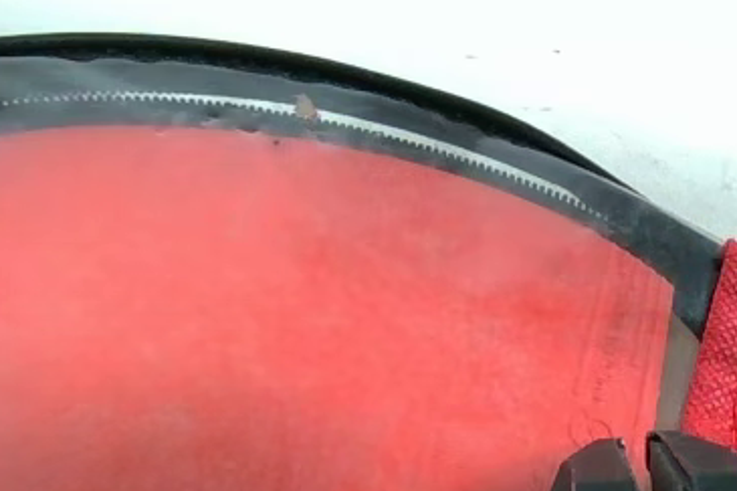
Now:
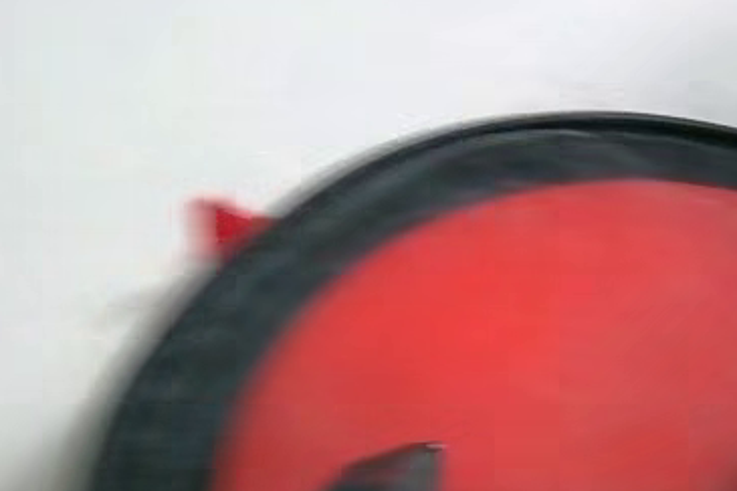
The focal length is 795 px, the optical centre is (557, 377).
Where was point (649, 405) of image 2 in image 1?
[226, 351]
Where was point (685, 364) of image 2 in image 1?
[282, 306]
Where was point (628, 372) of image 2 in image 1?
[211, 318]
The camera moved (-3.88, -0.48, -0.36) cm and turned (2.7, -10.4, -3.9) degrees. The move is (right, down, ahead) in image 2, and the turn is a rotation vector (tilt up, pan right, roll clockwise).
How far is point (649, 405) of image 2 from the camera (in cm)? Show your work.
Same point in image 1: (226, 351)
Lens distortion: small
With the camera's turn undone = (226, 351) rotated by (-2.7, 10.4, 3.9) degrees = (386, 372)
Shift in x = 386 - 649 = -263 px
Pixels from centre = 386 - 557 = -171 px
Depth = (focal length * move right - pixels from centre * move ahead) / shift = (795 * (-3.88) - (-171) * (-0.36)) / (-263) = (-3084.6 - 61.56) / (-263) = -3146.16 / (-263) = 12.0 cm
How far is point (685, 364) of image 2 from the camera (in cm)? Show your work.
Same point in image 1: (282, 306)
Lens distortion: small
With the camera's turn undone = (282, 306) rotated by (-2.7, 10.4, 3.9) degrees = (440, 333)
Shift in x = 440 - 685 = -245 px
Pixels from centre = 440 - 557 = -117 px
Depth = (focal length * move right - pixels from centre * move ahead) / shift = (795 * (-3.88) - (-117) * (-0.36)) / (-245) = (-3084.6 - 42.12) / (-245) = -3126.72 / (-245) = 12.8 cm
